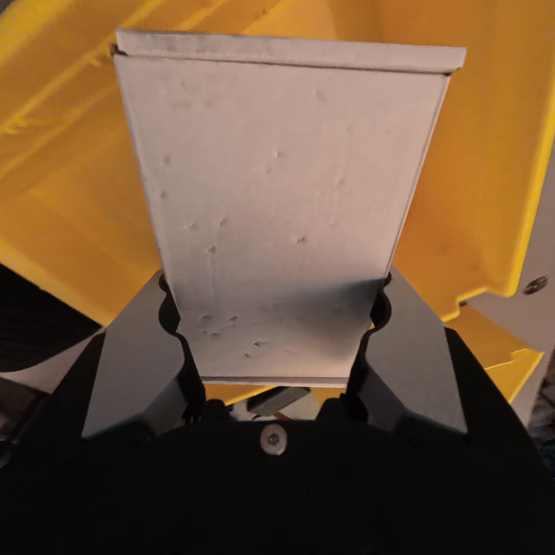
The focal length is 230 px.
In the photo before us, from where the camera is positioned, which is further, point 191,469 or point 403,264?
point 403,264

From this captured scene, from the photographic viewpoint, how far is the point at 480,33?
9.1cm

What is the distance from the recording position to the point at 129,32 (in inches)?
2.58

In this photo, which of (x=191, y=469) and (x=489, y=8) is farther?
(x=489, y=8)

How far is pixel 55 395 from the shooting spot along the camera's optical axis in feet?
0.206

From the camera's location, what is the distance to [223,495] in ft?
0.140

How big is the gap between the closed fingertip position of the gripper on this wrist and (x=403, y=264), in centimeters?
12.9

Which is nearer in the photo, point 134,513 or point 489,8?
point 134,513

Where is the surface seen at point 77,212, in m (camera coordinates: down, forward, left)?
(-0.051, 0.184, 0.158)

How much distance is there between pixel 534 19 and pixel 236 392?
252 millimetres

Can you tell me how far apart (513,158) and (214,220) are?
0.140 meters

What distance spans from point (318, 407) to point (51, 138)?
1.922ft

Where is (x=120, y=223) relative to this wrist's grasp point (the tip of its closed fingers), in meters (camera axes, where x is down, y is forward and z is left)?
(-0.032, 0.040, 0.129)

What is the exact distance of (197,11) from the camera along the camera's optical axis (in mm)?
95

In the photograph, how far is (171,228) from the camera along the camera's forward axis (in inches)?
3.77

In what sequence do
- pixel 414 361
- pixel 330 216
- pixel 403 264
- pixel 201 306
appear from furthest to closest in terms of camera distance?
pixel 403 264, pixel 201 306, pixel 330 216, pixel 414 361

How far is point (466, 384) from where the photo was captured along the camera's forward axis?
6.5 centimetres

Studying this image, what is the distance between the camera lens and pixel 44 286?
0.549 feet

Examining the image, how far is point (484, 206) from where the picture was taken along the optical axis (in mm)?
139

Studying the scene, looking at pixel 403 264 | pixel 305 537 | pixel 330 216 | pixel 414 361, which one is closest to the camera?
pixel 305 537

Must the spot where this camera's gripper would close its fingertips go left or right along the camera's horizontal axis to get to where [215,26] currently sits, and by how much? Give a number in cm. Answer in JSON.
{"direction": "left", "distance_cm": 2.9}

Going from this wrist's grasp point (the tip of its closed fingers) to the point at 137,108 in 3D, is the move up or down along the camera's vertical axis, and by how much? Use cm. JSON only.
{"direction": "up", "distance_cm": 4.2}

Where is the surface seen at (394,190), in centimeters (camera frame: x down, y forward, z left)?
(-3.4, 9.0, -4.5)

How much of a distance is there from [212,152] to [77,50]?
2.17 inches

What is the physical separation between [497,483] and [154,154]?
0.418 ft

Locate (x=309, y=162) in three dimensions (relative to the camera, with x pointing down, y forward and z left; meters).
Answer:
(-0.042, 0.085, -0.012)

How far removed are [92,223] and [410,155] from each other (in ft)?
0.742
